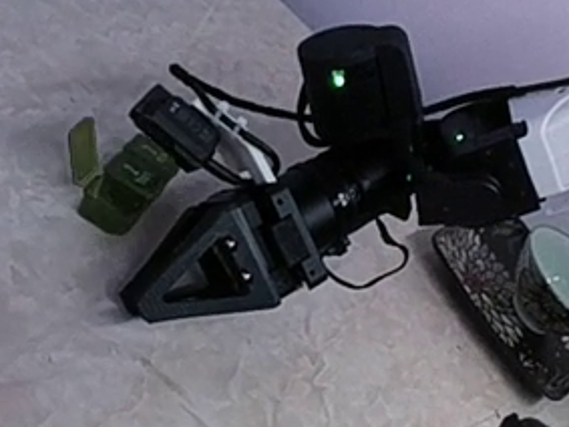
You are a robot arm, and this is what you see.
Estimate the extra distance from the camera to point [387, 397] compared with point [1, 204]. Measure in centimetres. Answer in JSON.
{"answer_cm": 7.7}

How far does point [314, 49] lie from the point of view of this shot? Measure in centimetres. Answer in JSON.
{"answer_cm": 43.4}

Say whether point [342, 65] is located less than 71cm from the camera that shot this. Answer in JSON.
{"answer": true}

